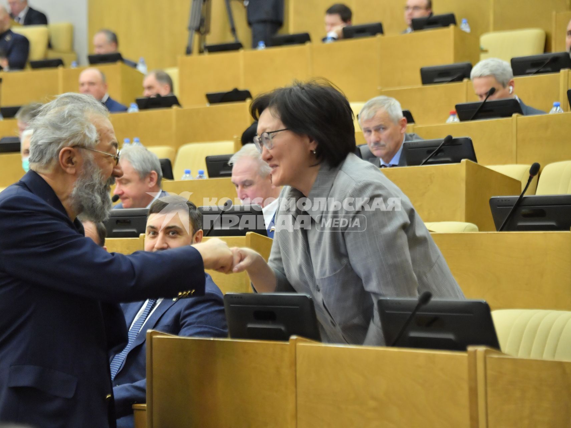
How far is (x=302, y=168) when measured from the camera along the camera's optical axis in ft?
5.88

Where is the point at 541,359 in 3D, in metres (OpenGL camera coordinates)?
(0.43, -0.25, -1.25)

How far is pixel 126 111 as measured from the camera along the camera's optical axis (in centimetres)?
591

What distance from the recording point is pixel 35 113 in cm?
169

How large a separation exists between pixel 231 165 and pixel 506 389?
9.71 feet

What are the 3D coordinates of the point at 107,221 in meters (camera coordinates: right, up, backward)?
(-0.78, -0.03, -3.19)

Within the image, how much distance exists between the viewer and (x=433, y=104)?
514cm

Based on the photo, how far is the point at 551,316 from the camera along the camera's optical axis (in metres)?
2.05

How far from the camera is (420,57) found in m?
5.78

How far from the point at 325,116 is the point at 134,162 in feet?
7.00

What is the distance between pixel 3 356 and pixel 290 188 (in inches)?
31.9

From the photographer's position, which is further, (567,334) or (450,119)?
(450,119)

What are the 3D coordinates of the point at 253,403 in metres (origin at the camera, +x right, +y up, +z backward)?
(-0.07, -0.40, -1.54)

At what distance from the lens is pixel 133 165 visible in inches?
146

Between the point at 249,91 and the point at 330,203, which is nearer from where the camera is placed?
the point at 330,203

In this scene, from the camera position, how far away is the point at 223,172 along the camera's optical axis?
163 inches

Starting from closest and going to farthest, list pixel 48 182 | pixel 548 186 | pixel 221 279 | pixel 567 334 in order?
1. pixel 48 182
2. pixel 567 334
3. pixel 221 279
4. pixel 548 186

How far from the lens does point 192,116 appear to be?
560cm

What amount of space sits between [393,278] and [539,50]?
5.32 m

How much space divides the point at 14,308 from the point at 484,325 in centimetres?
91

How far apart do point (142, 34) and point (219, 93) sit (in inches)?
131

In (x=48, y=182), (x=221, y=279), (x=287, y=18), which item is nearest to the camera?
(x=48, y=182)
